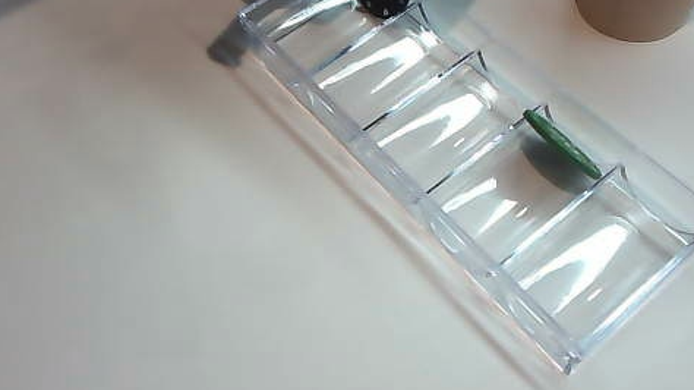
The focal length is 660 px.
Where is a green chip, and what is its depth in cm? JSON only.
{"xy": [548, 131], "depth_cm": 26.4}
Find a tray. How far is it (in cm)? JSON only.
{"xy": [567, 249], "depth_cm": 26.1}
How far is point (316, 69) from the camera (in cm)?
31.5
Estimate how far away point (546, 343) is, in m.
0.243
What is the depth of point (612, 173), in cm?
27.3
